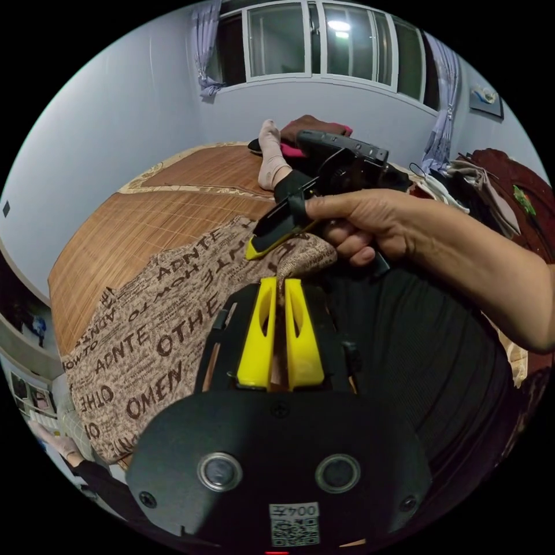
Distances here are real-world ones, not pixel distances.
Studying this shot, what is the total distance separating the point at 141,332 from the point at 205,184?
2.744 feet

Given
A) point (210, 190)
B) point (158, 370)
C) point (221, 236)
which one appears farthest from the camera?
point (210, 190)

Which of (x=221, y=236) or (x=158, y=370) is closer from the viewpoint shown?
(x=158, y=370)

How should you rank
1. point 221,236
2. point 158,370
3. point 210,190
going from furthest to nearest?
point 210,190 > point 221,236 > point 158,370

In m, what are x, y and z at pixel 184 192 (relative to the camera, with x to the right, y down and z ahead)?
(-0.533, -0.501, 0.736)

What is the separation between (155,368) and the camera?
23.5cm

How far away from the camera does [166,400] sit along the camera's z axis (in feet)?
0.64

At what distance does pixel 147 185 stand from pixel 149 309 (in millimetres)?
1310

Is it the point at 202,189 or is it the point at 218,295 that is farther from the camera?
the point at 202,189

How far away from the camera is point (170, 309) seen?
31.9 cm

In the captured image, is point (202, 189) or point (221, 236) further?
point (202, 189)

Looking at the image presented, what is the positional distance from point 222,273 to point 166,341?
0.20 m

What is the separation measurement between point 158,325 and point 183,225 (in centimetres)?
41.5

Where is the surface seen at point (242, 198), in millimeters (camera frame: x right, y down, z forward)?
(-162, -364, 648)

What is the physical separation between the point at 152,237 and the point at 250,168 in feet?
2.50

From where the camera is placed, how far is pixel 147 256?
452mm

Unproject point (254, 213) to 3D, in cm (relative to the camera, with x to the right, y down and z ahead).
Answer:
(-9.3, -25.8, 57.4)

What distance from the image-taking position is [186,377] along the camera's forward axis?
0.23 m

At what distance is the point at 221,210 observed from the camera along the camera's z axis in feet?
1.94

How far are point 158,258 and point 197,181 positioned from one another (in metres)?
0.69

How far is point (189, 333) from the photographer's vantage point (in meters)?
0.28

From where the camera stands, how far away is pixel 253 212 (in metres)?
0.58

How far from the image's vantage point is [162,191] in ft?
2.62
